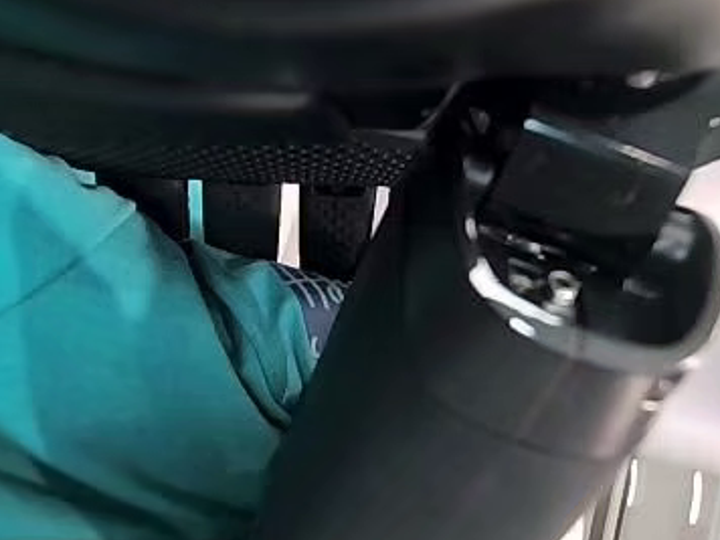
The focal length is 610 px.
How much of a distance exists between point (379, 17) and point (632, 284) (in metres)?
0.036

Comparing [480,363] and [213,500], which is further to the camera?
[213,500]

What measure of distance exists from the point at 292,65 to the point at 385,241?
0.068 feet

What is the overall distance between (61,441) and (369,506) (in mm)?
44

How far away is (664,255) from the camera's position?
65mm

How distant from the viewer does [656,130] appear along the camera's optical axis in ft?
0.192

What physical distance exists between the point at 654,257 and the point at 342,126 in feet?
0.113

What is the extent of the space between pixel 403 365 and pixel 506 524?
0.023 m

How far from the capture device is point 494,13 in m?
0.049

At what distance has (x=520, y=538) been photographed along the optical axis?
6.9 centimetres

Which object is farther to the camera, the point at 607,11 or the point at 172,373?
the point at 172,373

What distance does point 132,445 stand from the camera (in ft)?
0.271

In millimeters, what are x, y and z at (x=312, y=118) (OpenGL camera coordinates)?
(-5, 15, -62)

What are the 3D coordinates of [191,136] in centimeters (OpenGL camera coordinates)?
(-1.8, 1.4, -6.4)

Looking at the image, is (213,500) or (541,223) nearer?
(541,223)

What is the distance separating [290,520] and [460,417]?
29 mm

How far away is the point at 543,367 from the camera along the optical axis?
5.6 cm

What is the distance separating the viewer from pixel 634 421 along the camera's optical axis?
0.060 metres

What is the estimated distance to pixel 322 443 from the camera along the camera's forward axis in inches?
2.79

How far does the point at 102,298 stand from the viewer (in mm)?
84

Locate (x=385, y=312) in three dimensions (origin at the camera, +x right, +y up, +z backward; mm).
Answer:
(3, -4, -63)
